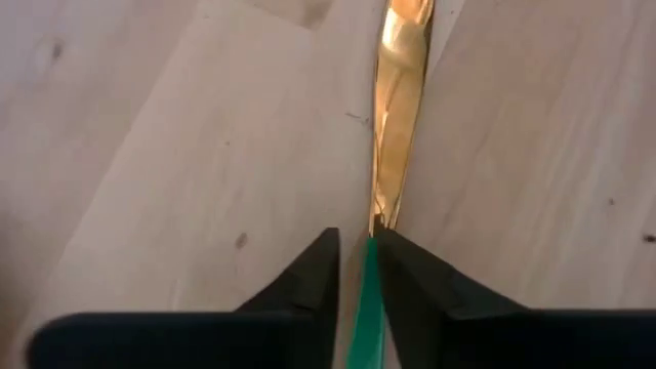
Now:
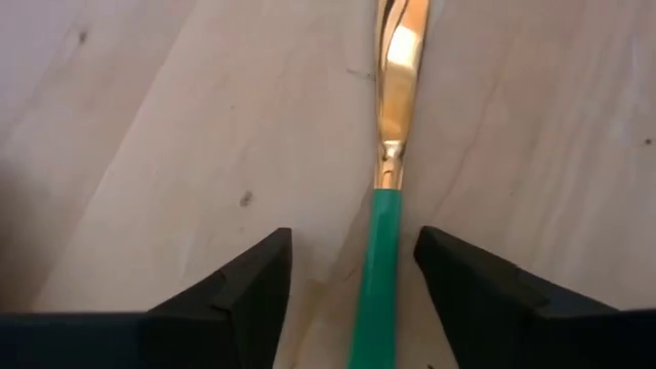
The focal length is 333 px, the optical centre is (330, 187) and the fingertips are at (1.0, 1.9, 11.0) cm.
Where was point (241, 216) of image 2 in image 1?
[236, 258]
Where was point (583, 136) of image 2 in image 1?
[558, 196]
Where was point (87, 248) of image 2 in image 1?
[73, 285]
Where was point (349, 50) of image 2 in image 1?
[347, 92]
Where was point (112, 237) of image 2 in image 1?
[100, 274]
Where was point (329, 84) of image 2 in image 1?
[327, 129]
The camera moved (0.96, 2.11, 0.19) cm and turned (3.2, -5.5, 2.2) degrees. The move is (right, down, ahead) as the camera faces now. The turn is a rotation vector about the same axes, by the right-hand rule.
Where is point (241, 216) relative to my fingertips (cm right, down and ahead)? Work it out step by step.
Same point in image 1: (236, 258)
Lens distortion: small
Corrected for the turn = (236, 258) rotated by (-3.2, 5.5, -2.2) degrees = (272, 279)
Parallax in y = 279 - 216 = 63 px
Pixels from centre = 279 - 187 = 92 px
Depth = (focal length · move down - pixels from centre · move ahead) / parallax = (333 · 2.11 - 92 · 0.19) / 63 = (702.63 - 17.48) / 63 = 685.15 / 63 = 10.9 cm
Right of the camera = (x - centre x) · depth / focal length = (241 - 330) · 10.9 / 333 = -2.9 cm
Down from the camera = (y - centre y) · depth / focal length = (216 - 187) · 10.9 / 333 = 0.9 cm
From the fingertips = (right, down, depth) - fingertips = (-2.9, 0.9, 10.9) - (1.0, 1.9, 11.0) = (-3.9, -1.0, -0.1) cm
Between the fingers? maybe
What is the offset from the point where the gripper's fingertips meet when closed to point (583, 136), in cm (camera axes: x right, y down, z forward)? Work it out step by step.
Same point in image 1: (558, 196)
Lens distortion: small
Corrected for the turn = (558, 196) rotated by (-3.2, 5.5, -2.2) degrees = (610, 206)
Parallax in y = 206 - 136 = 70 px
Pixels from centre = 206 - 187 = 19 px
Depth = (focal length · move down - pixels from centre · move ahead) / parallax = (333 · 2.11 - 19 · 0.19) / 70 = (702.63 - 3.61) / 70 = 699.02 / 70 = 10.0 cm
Right of the camera = (x - centre x) · depth / focal length = (583 - 330) · 10.0 / 333 = 7.6 cm
Down from the camera = (y - centre y) · depth / focal length = (136 - 187) · 10.0 / 333 = -1.5 cm
From the fingertips = (right, down, depth) - fingertips = (7.6, -1.5, 10.0) - (1.0, 1.9, 11.0) = (6.6, -3.4, -1.0) cm
Between the fingers? no
